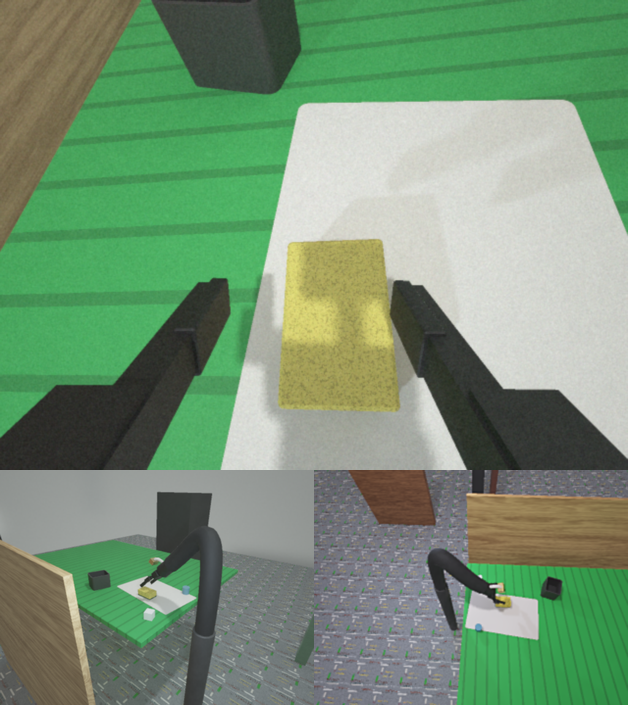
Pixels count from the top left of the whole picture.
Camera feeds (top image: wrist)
Measured from the camera, the sponge located at x=338, y=329 is 14.7 cm away.
The spot at x=268, y=190 sits 24.0 cm from the camera.
Looking at the spot at x=135, y=273 and the bin located at x=233, y=41, what sits nearer the lens is the spot at x=135, y=273.
Of the pair the spot at x=548, y=279 and the spot at x=292, y=178, the one farther out is the spot at x=292, y=178.
For the spot at x=342, y=203 versus the spot at x=70, y=92, closer to the camera is the spot at x=342, y=203.
